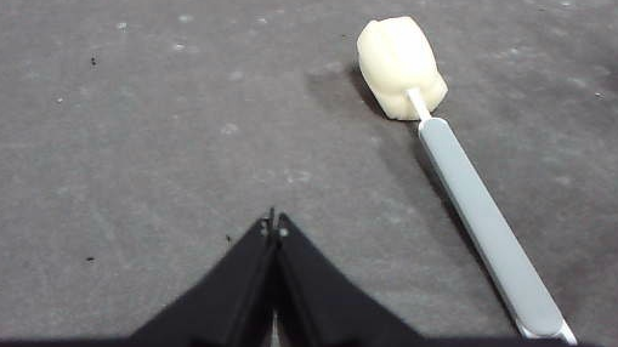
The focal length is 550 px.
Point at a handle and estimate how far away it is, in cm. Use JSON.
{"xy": [536, 313], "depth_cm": 24.3}
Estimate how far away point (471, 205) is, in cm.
29.6
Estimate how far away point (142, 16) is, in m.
0.576
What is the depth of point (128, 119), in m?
0.403
